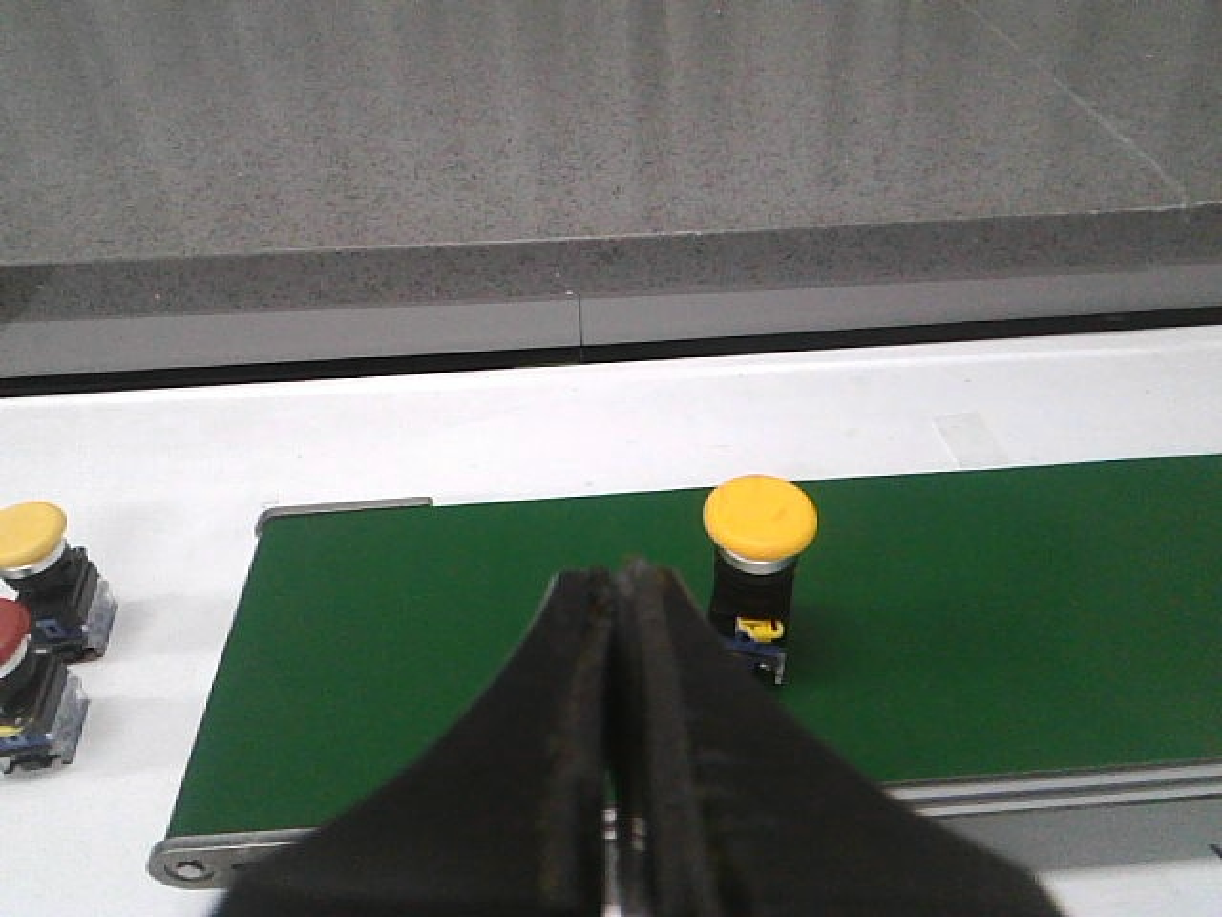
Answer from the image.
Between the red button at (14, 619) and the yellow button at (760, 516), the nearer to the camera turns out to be the yellow button.
